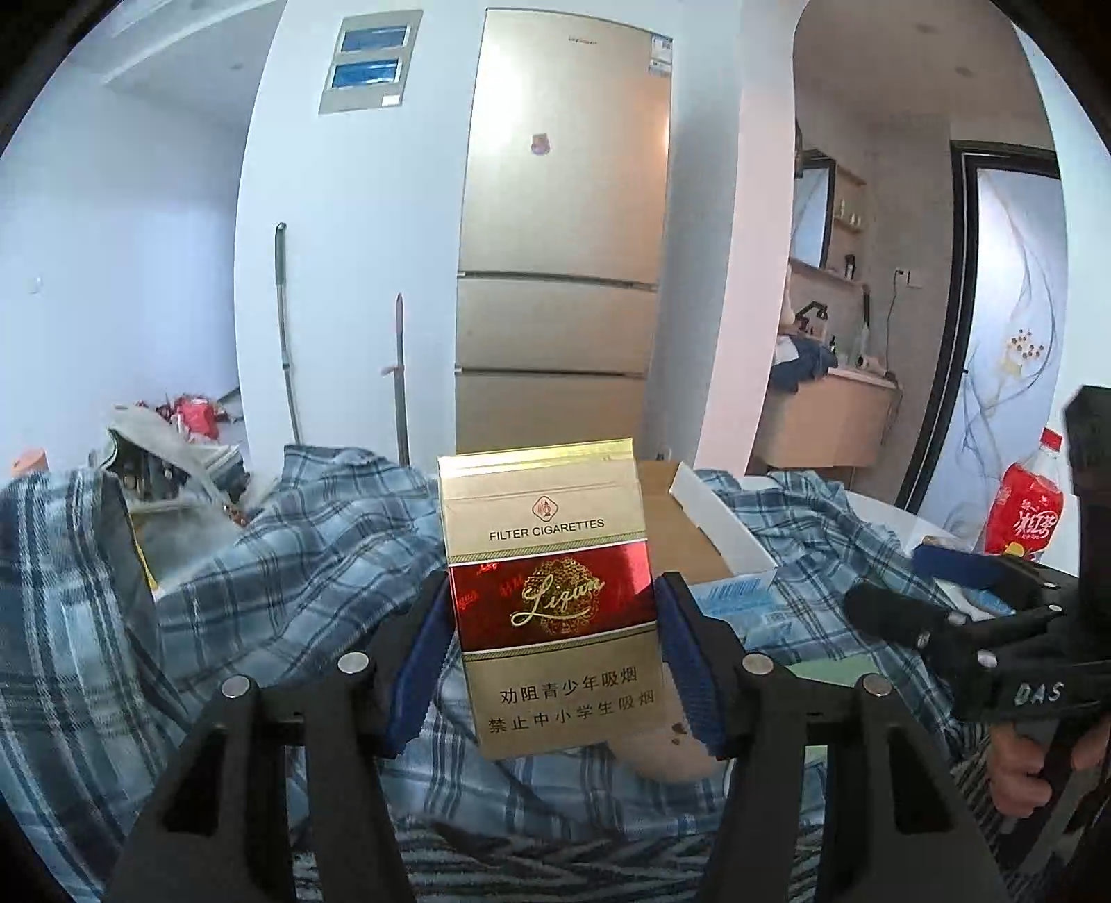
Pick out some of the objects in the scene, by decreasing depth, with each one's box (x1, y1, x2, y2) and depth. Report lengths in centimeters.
- mirror: [790, 151, 836, 268], 143.6 cm
- gold refrigerator: [456, 10, 671, 452], 88.6 cm
- open cardboard box: [609, 461, 776, 783], 39.3 cm
- blue plastic package: [690, 579, 795, 651], 26.2 cm
- green flat object: [789, 654, 877, 765], 20.5 cm

